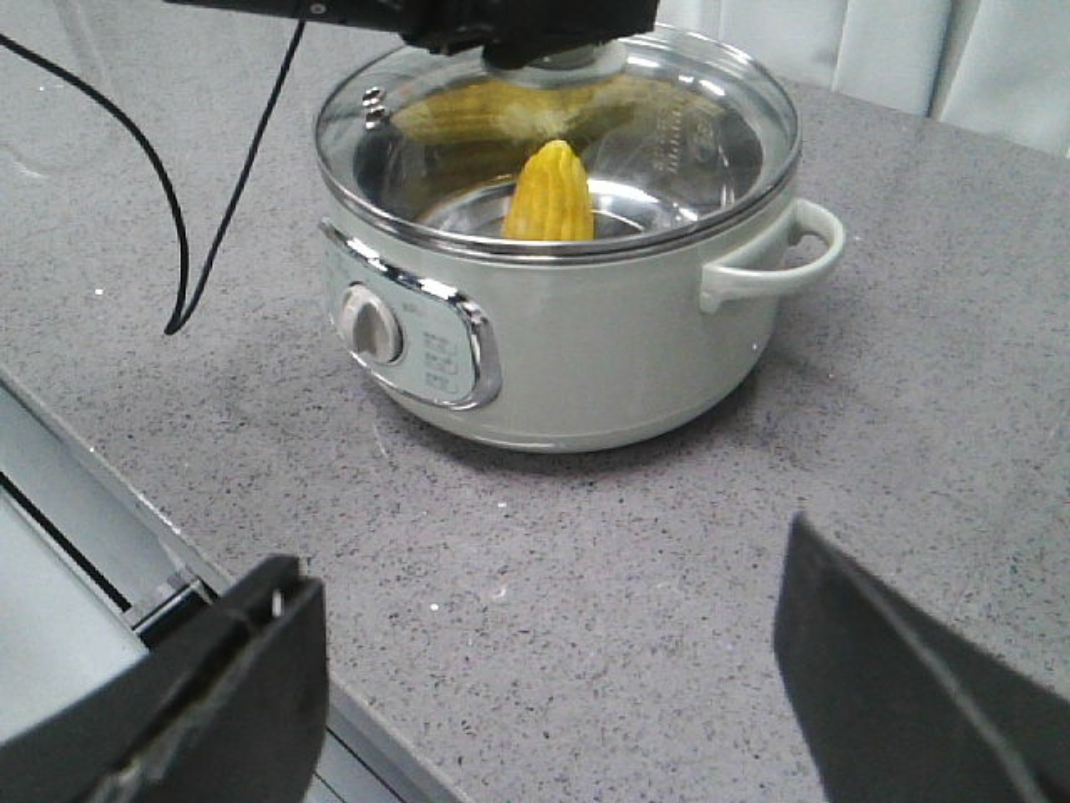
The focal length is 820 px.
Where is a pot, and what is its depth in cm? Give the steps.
Pixel: (519, 343)
Endpoints: (324, 264), (839, 221)
Span in the image = sqrt((839 - 324)**2 + (264 - 221)**2) = 517 px
Real span ~ 23.7 cm
Depth = focal length * real span / span in the image = 820 * 23.7 / 517 = 37.6 cm
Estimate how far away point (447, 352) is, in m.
0.36
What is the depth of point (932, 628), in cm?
8.8
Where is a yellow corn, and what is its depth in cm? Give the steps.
Pixel: (552, 199)
Endpoints: (515, 189), (587, 189)
Span in the image = 587 - 515 = 72 px
Real span ~ 4.0 cm
Depth = focal length * real span / span in the image = 820 * 4.0 / 72 = 45.6 cm
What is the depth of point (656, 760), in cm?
31.9
